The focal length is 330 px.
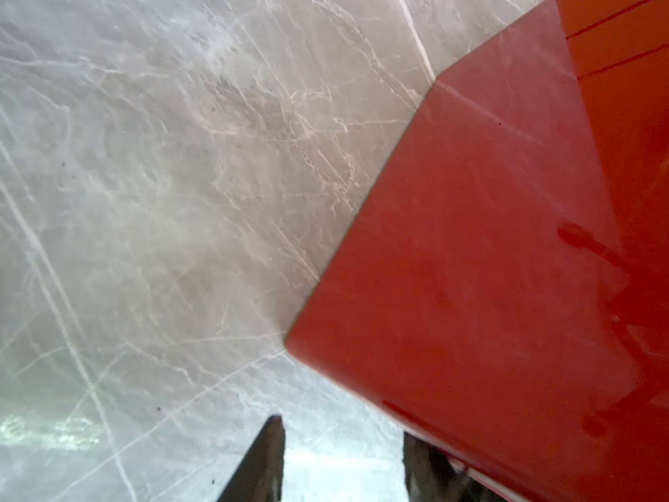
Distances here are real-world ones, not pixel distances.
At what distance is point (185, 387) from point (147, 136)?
94mm

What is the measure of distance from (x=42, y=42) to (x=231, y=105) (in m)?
0.067

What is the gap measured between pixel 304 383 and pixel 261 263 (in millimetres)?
54

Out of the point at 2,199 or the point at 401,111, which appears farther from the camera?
the point at 401,111

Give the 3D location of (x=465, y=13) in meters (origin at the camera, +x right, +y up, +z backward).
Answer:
(0.088, 0.149, -0.217)

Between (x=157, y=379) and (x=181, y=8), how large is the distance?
5.71 inches

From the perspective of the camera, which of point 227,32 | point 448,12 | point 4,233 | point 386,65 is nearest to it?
point 4,233

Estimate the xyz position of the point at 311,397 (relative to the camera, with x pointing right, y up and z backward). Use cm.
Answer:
(-1.0, -6.1, -15.1)

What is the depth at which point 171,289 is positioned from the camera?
0.439 feet

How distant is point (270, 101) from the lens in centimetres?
15.7

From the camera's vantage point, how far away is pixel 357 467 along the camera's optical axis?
0.156 meters

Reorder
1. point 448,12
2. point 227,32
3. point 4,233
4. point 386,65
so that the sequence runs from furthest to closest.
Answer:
point 448,12 → point 386,65 → point 227,32 → point 4,233

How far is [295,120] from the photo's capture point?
0.161 metres

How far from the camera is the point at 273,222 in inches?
5.99

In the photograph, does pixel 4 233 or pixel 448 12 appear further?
pixel 448 12

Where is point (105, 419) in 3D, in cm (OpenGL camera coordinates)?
(-8.1, -5.6, -12.2)

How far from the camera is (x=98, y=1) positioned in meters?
0.133

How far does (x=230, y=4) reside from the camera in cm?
15.4

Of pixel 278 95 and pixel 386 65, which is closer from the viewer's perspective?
pixel 278 95

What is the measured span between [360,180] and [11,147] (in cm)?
13.6

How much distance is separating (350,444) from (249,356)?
0.062 metres

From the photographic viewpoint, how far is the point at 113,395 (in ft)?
0.406

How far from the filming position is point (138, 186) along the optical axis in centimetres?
13.3
